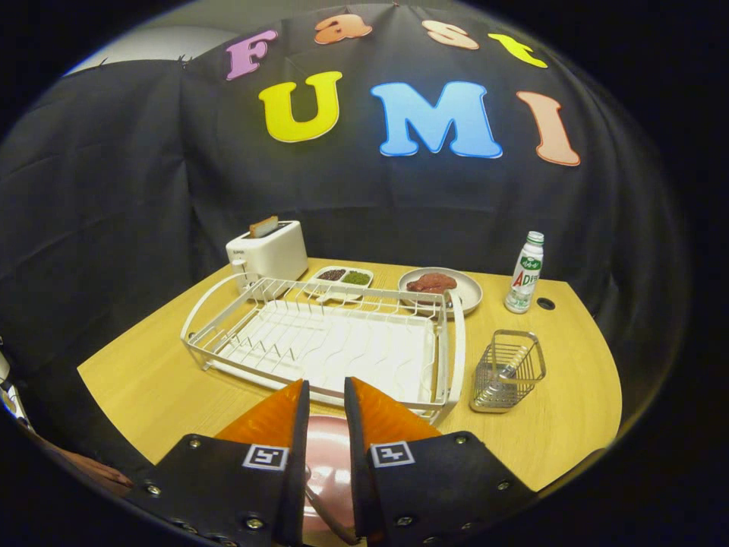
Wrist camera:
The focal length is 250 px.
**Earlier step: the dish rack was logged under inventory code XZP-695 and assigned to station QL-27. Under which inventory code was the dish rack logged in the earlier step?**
XZP-695

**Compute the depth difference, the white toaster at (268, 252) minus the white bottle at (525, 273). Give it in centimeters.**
7.9 cm.

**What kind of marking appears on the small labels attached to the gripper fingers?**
Black-and-white square fiducial-style markers.

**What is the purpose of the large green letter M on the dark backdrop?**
The large letter M is blue, not green; it forms part of the word "UMI".

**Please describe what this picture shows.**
A fisheye view from a gripper shows a wooden table holding a toaster, a dish rack, dishes of food, a bottle and a wire basket, in front of a dark cloth backdrop decorated with colorful letters.

